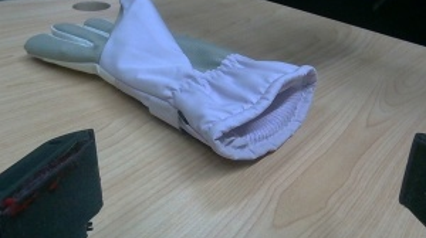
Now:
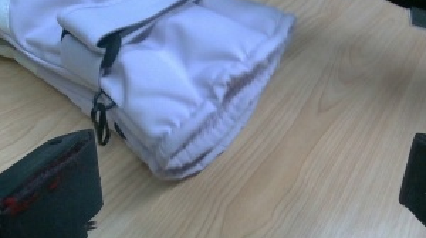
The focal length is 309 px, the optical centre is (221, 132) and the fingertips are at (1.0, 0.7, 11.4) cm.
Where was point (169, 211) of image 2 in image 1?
[227, 192]
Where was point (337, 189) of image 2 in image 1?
[391, 188]
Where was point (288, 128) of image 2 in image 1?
[338, 137]
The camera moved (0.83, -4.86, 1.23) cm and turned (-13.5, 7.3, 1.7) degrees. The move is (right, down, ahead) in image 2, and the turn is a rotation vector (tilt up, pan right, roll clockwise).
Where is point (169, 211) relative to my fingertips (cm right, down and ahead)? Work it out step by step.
In image 1: (227, 192)
Lens distortion: small
Without the rotation = (227, 192) rotated by (13.5, -7.3, -1.7) degrees = (188, 119)
Disparity in y = 119 - 211 = -92 px
Pixels from centre = 119 - 132 = -13 px
Depth = (focal length * move down - pixels from centre * move ahead) / disparity = (309 * (-4.86) - (-13) * 1.23) / (-92) = (-1501.74 - (-15.99)) / (-92) = -1485.75 / (-92) = 16.1 cm
Right of the camera = (x - centre x) * depth / focal length = (169 - 221) * 16.1 / 309 = -2.7 cm
Down from the camera = (y - centre y) * depth / focal length = (211 - 132) * 16.1 / 309 = 4.1 cm
Offset = (right, down, depth) - fingertips = (-2.7, 4.1, 16.1) - (1.0, 0.7, 11.4) = (-3.7, 3.4, 4.7) cm
Between the fingers? no
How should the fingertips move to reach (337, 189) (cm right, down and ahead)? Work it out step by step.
In image 1: (391, 188)
Lens distortion: small
Without the rotation = (391, 188) rotated by (13.5, -7.3, -1.7) degrees = (341, 109)
Disparity in y = 109 - 189 = -80 px
Pixels from centre = 109 - 132 = -23 px
Depth = (focal length * move down - pixels from centre * move ahead) / disparity = (309 * (-4.86) - (-23) * 1.23) / (-80) = (-1501.74 - (-28.29)) / (-80) = -1473.45 / (-80) = 18.4 cm
Right of the camera = (x - centre x) * depth / focal length = (337 - 221) * 18.4 / 309 = 6.9 cm
Down from the camera = (y - centre y) * depth / focal length = (189 - 132) * 18.4 / 309 = 3.4 cm
Offset = (right, down, depth) - fingertips = (6.9, 3.4, 18.4) - (1.0, 0.7, 11.4) = (5.9, 2.7, 7.0) cm
Between the fingers? no
